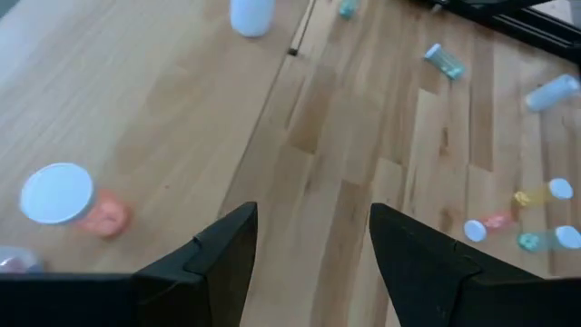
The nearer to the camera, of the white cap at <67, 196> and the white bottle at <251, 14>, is the white cap.
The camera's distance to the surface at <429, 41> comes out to 50.8 cm.
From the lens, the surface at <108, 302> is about 3.4 cm away.
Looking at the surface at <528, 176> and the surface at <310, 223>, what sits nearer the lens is the surface at <310, 223>.
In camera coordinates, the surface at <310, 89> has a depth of 42.2 cm.
